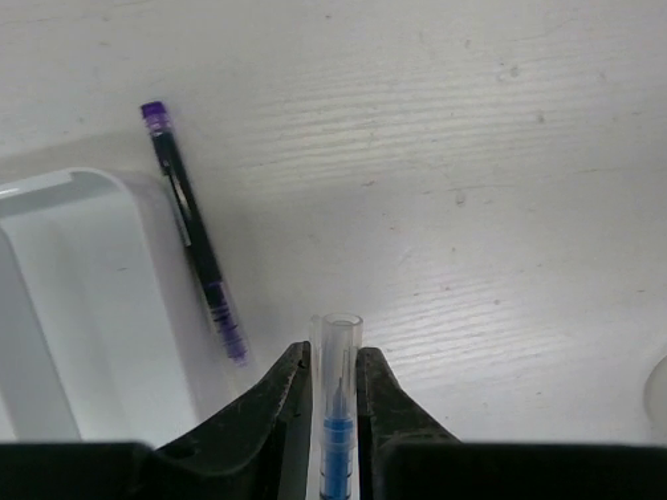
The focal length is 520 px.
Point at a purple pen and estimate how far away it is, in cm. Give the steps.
Location: (194, 242)
Edge pixels: (149, 102), (237, 361)
Span in pixels = sqrt((237 - 149)^2 + (361 - 102)^2) = 274 px
Actual span: about 11.4 cm
Distance = focal length * actual span / span in pixels = 520 * 11.4 / 274 = 21.6 cm
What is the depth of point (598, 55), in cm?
21.4
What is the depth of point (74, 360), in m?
0.232
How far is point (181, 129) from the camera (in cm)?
21.6
